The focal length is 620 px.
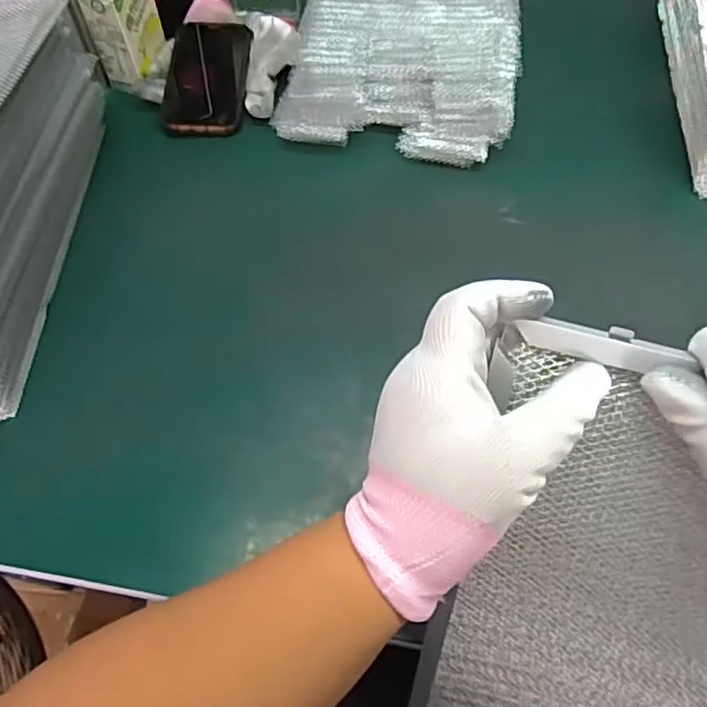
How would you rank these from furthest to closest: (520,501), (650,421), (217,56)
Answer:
1. (217,56)
2. (650,421)
3. (520,501)

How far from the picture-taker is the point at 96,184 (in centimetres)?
59.2

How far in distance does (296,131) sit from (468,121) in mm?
166

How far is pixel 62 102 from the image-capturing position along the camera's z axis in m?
0.54

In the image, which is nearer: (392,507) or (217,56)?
(392,507)

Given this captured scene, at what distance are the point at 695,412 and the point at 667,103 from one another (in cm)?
53.2

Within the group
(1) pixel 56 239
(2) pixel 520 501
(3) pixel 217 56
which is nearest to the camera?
(2) pixel 520 501

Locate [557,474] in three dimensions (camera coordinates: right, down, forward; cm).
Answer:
(9.9, 5.9, 29.9)

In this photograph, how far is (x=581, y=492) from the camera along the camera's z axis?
0.30m

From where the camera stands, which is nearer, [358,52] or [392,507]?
[392,507]

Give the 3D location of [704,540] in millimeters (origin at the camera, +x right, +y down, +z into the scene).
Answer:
(171, 91, 300)

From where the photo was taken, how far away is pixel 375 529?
26.0cm

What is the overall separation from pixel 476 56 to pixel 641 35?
0.986 ft

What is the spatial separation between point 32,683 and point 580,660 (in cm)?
28.3

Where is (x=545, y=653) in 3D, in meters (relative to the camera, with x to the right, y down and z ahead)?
(0.111, 0.173, 0.360)

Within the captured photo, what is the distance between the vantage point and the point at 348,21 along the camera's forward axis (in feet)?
1.92

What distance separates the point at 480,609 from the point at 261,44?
1.947 feet

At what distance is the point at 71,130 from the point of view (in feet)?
1.79

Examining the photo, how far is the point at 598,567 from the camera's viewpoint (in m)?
0.32

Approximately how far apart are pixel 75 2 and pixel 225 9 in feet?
0.55

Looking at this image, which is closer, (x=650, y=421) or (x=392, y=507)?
(x=392, y=507)

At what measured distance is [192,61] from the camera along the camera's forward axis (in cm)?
78.4

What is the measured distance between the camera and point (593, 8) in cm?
75.8
